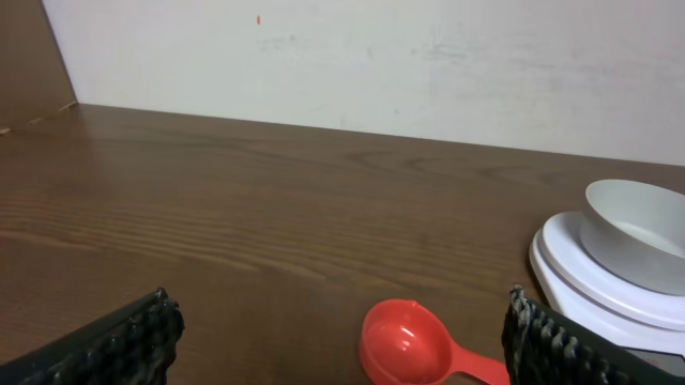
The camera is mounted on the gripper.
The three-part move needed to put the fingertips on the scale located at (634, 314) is 22.1 centimetres to the right, 12.7 centimetres down and 12.5 centimetres forward.
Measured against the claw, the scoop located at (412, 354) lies right.
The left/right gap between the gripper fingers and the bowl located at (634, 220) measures 27.5 centimetres to the right.
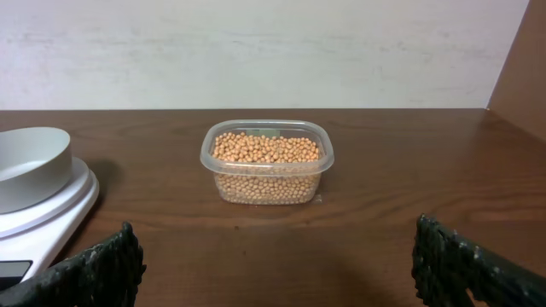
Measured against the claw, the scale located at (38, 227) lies left.
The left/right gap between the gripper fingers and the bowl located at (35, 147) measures 28.0 centimetres to the left.
